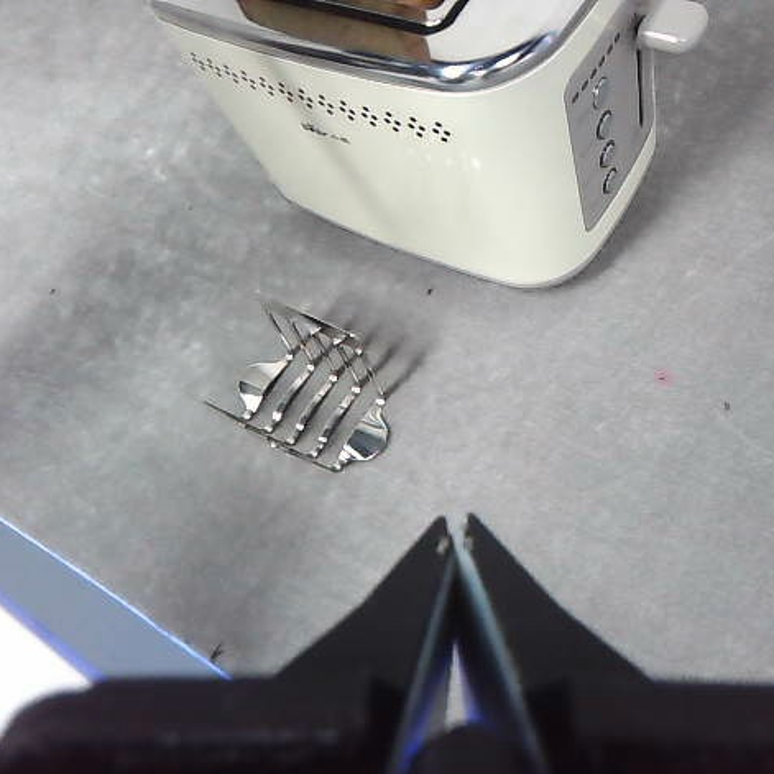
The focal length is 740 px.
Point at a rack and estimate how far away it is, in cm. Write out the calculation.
Pixel: (311, 403)
Opposite edges: (285, 450), (340, 327)
Size in pixels = √((340 − 285)² + (450 − 327)²) = 135 px
True size ≈ 8.6 cm
Depth = focal length × true size ÷ size in pixels = 740 × 8.6 ÷ 135 = 47.1 cm
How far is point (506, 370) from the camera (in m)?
0.439
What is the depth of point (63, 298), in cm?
55.5
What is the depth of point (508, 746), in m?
0.069
